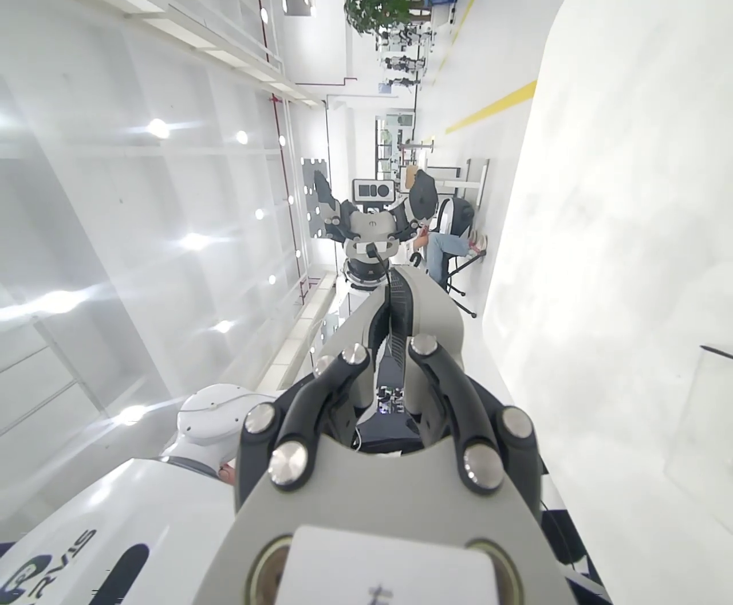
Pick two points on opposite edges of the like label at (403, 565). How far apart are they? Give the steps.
True size ≈ 3.5 cm
Opposite edges: (286, 565), (493, 565)
Size in pixels = 493 − 286 = 207 px
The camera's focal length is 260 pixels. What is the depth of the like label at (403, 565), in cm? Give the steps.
Distance = focal length × true size / size in pixels = 260 × 3.5 / 207 = 4.4 cm
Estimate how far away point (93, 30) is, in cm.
286.7
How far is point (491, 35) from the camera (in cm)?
249.5
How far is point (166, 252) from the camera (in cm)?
372.8
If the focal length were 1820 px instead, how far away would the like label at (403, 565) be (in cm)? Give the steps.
Distance = focal length × true size / size in pixels = 1820 × 3.5 / 207 = 30.8 cm
